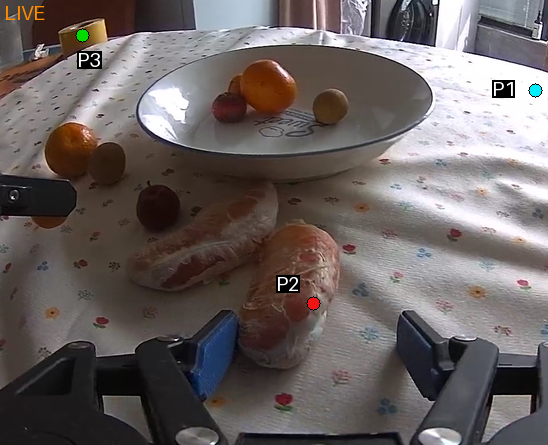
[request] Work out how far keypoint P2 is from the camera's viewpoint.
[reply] About 13.4 centimetres
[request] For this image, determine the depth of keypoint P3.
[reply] About 54.9 centimetres
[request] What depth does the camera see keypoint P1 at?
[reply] About 36.4 centimetres
